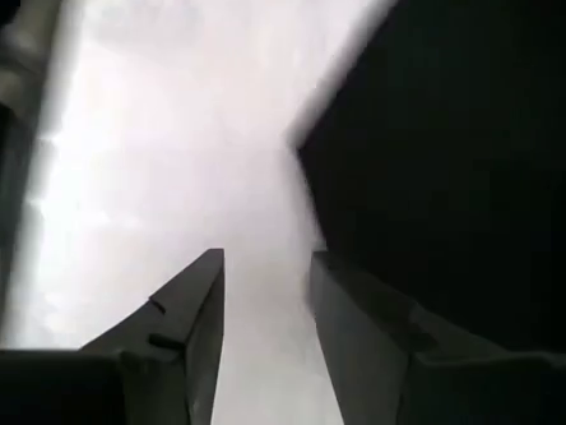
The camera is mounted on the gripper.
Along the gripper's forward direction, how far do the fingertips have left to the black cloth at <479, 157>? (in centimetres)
5.3 centimetres
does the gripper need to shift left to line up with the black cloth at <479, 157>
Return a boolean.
false
